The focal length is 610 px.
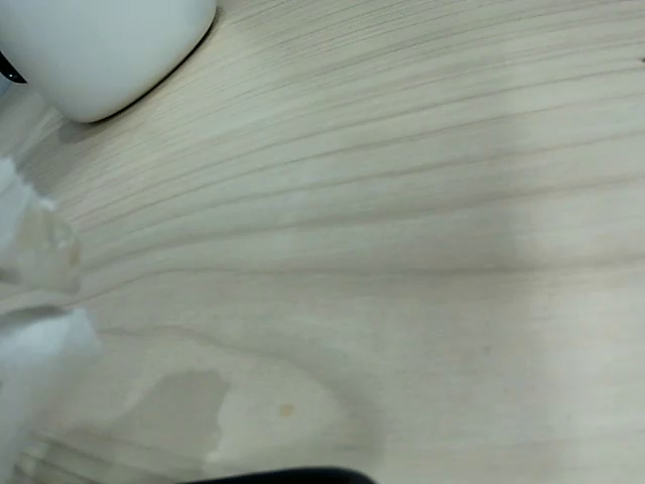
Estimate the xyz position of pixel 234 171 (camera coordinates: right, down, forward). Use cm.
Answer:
(-2.5, -1.9, 12.9)

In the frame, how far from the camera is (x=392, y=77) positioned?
0.404 feet

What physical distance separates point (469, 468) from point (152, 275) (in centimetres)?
8.1

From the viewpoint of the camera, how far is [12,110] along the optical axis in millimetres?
383

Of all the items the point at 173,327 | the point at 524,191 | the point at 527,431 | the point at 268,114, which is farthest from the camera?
the point at 268,114

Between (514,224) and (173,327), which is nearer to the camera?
(514,224)

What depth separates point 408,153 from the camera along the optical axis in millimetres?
104

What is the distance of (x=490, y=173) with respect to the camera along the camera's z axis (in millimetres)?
91

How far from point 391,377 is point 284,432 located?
0.055 feet

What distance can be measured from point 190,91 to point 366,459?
14.2cm

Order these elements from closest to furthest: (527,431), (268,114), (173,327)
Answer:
(527,431)
(173,327)
(268,114)

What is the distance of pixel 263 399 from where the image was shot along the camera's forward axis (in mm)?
85

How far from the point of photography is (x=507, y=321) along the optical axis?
0.073m

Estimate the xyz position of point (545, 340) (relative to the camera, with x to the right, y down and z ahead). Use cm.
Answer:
(2.4, 1.0, 6.9)

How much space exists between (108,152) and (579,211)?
0.512ft

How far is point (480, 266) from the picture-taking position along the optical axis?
0.081 meters

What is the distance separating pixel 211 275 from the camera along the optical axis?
11.0cm

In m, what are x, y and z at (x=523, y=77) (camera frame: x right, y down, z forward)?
(0.032, -0.033, 0.102)

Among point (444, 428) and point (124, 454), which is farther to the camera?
point (124, 454)

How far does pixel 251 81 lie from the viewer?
0.157m

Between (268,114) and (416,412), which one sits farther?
(268,114)

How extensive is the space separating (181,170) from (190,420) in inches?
2.91

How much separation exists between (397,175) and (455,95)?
0.022 metres
